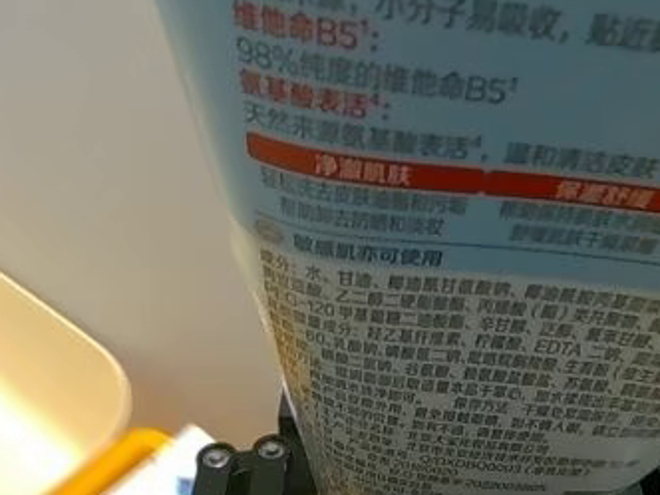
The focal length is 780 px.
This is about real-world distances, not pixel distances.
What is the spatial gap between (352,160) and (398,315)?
0.02 meters

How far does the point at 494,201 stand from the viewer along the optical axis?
61 mm

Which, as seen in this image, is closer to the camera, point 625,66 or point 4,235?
point 625,66

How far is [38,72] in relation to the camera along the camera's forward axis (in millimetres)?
385

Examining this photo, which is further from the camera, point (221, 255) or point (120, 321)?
point (120, 321)

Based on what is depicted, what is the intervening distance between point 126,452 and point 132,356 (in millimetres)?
57

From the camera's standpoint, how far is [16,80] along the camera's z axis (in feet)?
1.29

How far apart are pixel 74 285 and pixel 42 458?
103 millimetres

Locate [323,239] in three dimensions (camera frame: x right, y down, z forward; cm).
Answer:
(-0.1, -0.1, 7.0)

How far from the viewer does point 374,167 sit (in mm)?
61

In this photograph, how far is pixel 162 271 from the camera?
1.290ft

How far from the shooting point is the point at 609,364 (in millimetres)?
75

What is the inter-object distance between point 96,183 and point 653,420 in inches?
13.68

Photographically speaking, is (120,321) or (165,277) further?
(120,321)

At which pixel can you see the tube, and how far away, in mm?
(545, 158), 57 mm

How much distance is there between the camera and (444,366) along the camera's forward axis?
8.0cm

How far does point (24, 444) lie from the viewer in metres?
0.45

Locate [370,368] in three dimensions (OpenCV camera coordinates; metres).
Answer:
(0.004, 0.013, 0.083)
